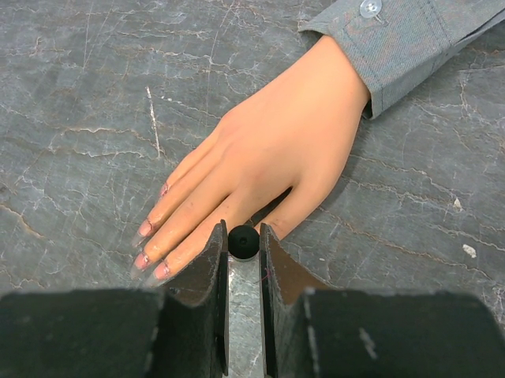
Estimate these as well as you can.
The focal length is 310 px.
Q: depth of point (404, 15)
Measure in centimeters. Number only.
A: 16.3
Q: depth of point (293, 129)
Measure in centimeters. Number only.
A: 17.7
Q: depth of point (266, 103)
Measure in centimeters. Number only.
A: 19.0
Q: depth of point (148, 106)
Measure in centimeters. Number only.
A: 25.0
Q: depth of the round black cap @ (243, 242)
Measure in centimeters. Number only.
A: 13.2
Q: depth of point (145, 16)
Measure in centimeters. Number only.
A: 27.6
